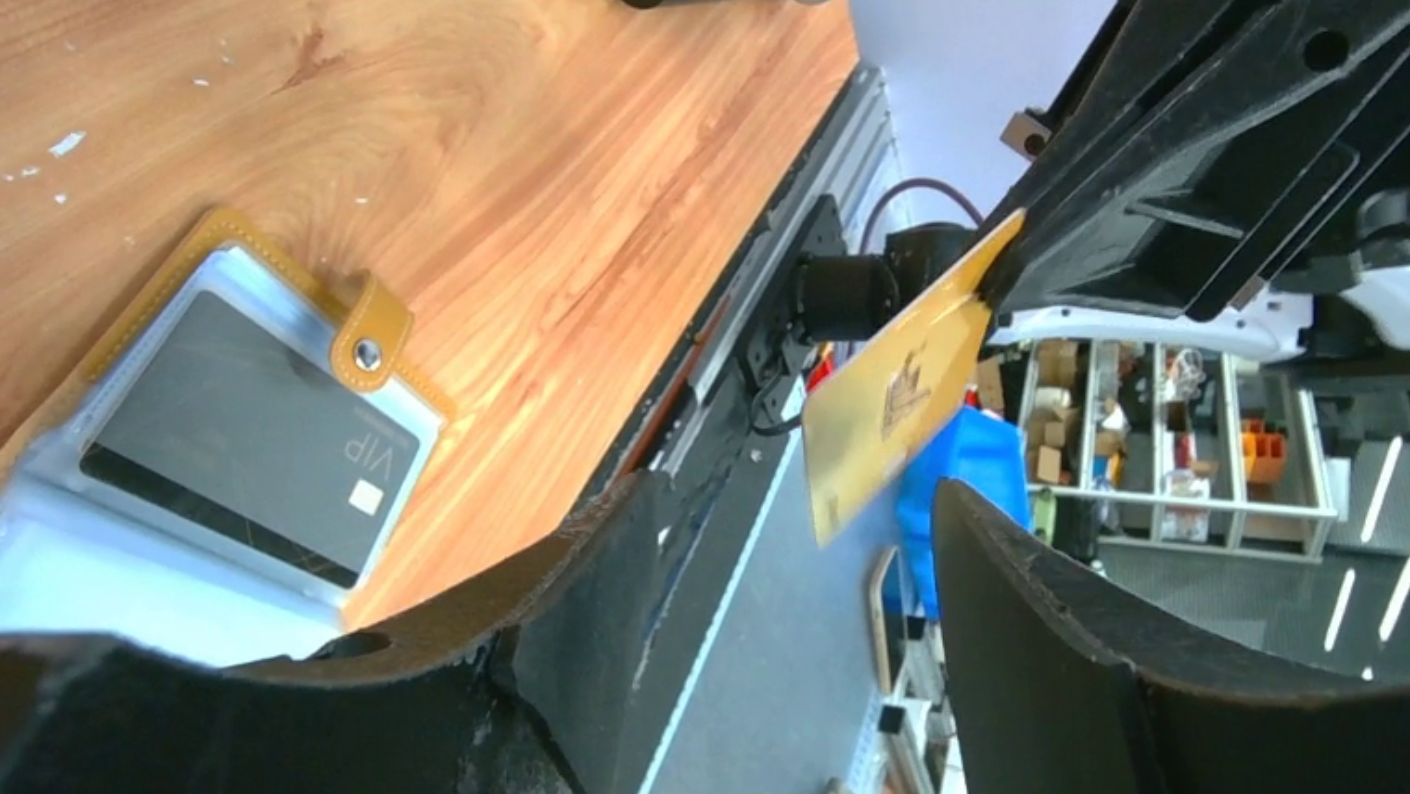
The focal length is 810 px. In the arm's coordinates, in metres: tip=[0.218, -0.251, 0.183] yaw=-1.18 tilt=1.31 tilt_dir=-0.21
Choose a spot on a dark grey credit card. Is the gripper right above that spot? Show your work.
Dark grey credit card: pixel (243, 440)
Going straight down, the gripper lands at: (793, 485)
Error right in the picture ≈ 0.000 m
Error up in the picture ≈ 0.004 m
Picture right, in the arm's axes = (cos(yaw), sin(yaw)) = (cos(-1.18), sin(-1.18)) = (0.381, -0.925)
Picture up, in the arm's axes = (-sin(yaw), cos(yaw)) = (0.925, 0.381)
Move = error right × picture right + error up × picture up = 0.000 × (0.381, -0.925) + 0.004 × (0.925, 0.381) = (0.004, 0.002) m
New position = tip + move = (0.218, -0.251) + (0.004, 0.002) = (0.222, -0.249) m
Length of the move = √(0.004² + 0.002²) = 0.004 m
Lined up (within 0.02 m)? 0.004 < 0.02, so yes
